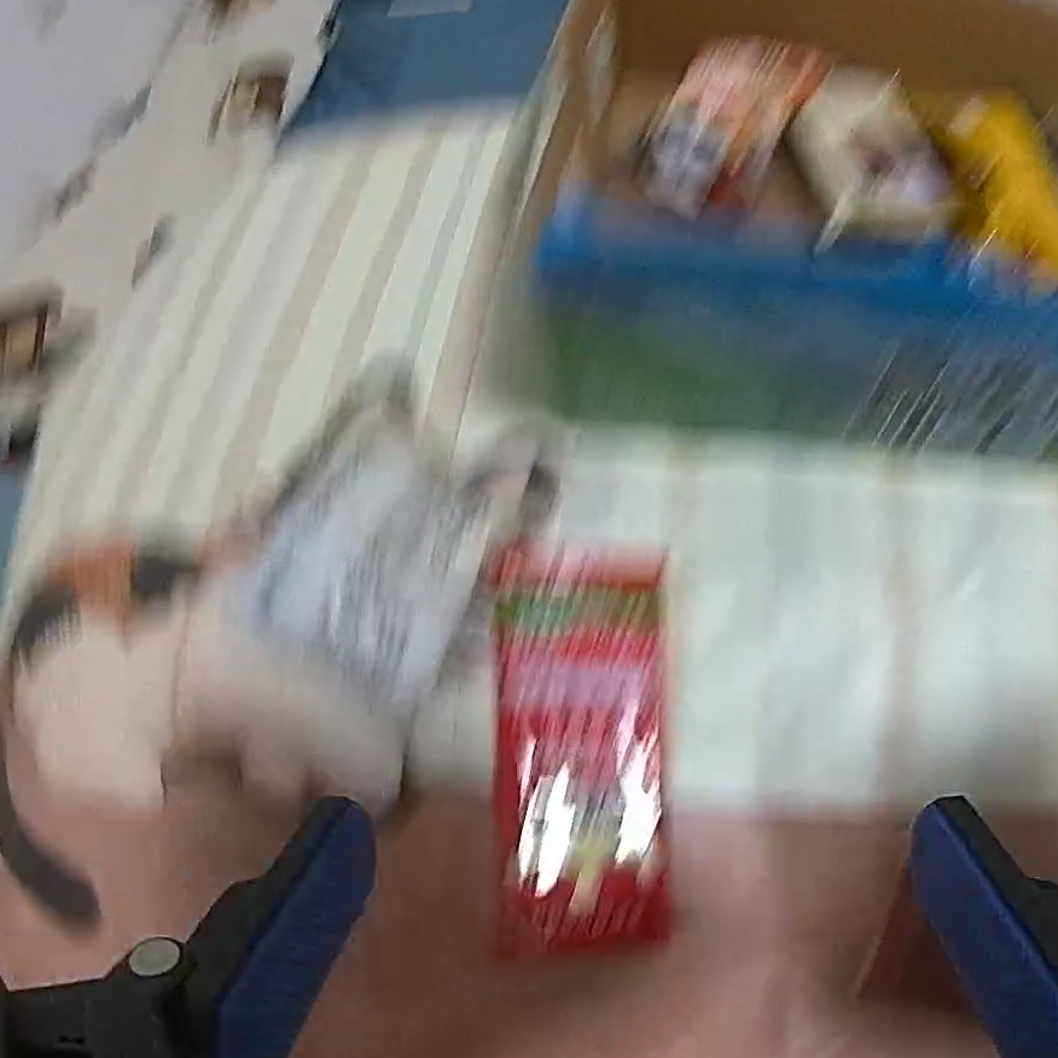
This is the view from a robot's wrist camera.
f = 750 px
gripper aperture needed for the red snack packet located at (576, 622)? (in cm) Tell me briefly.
Maybe 5.2 cm.
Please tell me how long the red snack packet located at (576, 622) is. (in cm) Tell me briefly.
I'd put the red snack packet located at (576, 622) at 12.8 cm.
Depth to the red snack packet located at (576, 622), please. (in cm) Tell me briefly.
Approximately 24.0 cm.
